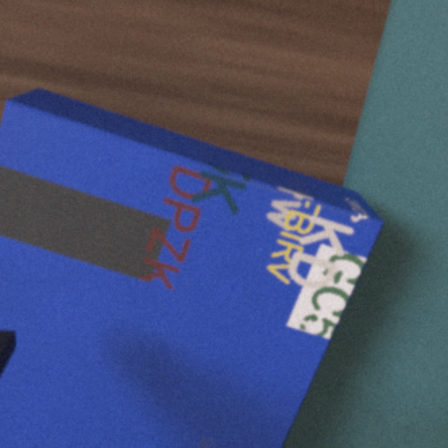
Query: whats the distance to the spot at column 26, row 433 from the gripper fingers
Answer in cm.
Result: 7.8 centimeters
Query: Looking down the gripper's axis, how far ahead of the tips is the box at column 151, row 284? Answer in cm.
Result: 2.4 centimeters
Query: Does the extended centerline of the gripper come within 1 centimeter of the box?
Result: No
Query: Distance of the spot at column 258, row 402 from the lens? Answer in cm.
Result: 15.3 centimeters
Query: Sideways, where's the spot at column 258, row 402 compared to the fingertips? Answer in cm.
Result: 0.7 centimeters to the right
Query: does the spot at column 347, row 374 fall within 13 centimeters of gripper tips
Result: Yes
